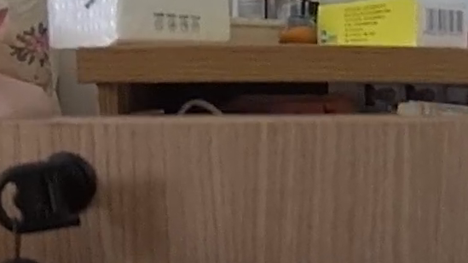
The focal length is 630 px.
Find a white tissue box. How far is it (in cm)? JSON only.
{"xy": [104, 8], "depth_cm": 47.5}
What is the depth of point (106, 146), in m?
0.23
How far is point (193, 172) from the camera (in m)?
0.23
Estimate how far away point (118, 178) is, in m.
0.23
